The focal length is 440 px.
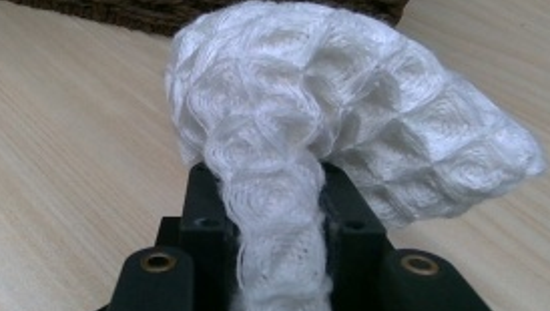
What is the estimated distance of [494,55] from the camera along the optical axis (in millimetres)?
248

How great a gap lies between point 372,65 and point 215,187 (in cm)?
3.9

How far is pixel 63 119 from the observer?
0.179 meters

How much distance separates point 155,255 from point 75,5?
184 mm

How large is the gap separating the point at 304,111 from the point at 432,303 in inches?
1.53

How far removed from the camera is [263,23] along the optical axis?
0.089 m

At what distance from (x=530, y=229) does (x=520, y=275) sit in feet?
0.074

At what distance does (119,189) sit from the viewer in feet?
0.544

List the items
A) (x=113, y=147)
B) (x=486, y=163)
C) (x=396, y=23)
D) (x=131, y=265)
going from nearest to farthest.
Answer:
(x=131, y=265) → (x=486, y=163) → (x=113, y=147) → (x=396, y=23)

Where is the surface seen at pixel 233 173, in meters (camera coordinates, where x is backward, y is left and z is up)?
(-0.081, 0.008, -0.003)

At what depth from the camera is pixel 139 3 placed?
0.203 m

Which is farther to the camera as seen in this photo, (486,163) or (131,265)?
(486,163)

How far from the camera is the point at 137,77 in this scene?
19.9 centimetres

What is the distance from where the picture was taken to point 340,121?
0.299 feet

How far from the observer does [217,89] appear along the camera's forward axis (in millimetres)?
88

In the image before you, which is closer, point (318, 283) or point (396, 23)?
point (318, 283)

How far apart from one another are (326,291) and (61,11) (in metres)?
0.206

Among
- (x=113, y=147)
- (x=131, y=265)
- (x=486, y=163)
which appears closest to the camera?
(x=131, y=265)

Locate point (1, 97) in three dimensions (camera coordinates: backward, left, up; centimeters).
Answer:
(-17.9, 12.1, 2.6)

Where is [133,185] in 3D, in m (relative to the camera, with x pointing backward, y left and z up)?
(-0.168, 0.056, -0.012)

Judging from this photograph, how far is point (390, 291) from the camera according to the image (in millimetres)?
67

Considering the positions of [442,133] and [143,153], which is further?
[143,153]

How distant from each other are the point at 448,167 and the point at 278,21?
45mm
